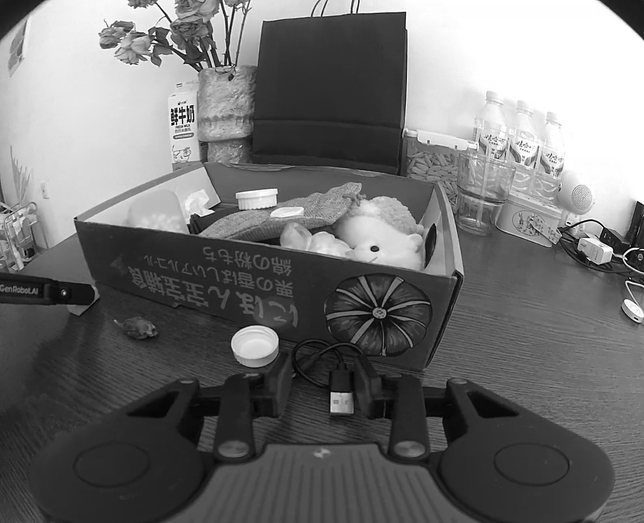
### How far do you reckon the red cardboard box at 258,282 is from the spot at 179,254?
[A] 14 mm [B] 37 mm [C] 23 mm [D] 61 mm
D

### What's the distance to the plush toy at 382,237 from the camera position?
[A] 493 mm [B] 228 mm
B

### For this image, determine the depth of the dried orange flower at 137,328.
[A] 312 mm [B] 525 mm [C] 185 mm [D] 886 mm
C

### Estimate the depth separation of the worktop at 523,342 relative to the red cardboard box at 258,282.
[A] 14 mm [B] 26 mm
B

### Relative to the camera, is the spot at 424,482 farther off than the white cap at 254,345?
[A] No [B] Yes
A

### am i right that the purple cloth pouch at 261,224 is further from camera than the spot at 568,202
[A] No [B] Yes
A

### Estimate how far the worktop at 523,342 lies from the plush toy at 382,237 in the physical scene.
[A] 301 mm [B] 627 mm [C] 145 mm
C

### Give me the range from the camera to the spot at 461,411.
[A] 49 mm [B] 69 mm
B

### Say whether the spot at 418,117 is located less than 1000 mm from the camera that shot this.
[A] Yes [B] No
A

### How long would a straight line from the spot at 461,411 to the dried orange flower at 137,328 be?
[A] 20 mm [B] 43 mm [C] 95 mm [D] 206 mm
D

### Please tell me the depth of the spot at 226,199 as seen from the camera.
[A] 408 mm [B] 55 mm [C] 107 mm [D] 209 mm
A

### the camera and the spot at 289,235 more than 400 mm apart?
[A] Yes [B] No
B

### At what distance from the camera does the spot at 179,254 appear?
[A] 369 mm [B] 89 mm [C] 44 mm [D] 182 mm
D

